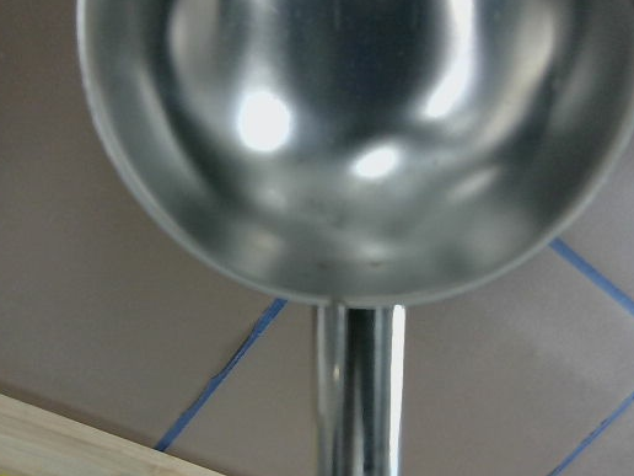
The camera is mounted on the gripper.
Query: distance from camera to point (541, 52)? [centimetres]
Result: 12.8 cm
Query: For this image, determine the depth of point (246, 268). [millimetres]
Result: 117 mm
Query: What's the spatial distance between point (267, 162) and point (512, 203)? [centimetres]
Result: 5.5 cm
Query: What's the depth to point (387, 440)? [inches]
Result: 4.5 in
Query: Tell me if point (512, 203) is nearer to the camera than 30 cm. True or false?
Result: true
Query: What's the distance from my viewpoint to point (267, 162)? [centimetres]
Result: 12.6 cm
